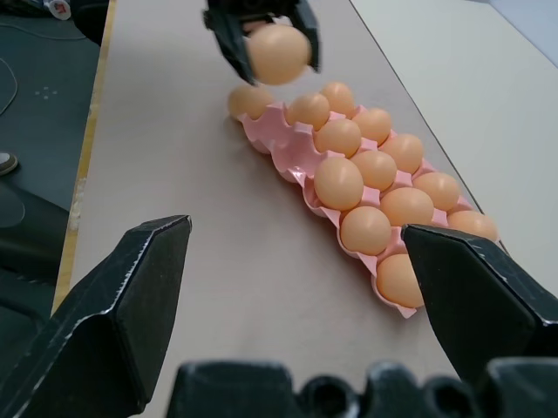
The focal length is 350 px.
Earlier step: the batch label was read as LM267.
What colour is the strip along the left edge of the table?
Yellowish tan

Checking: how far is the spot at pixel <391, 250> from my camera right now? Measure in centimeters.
26.6cm

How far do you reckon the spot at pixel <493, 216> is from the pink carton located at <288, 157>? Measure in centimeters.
22.5cm

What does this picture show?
A black gripper holds an egg above a pink tray of eggs on a pale table, with another gripper's black jaws in the foreground.

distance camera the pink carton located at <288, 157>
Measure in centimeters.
32.2cm

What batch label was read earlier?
The batch label was LM267.

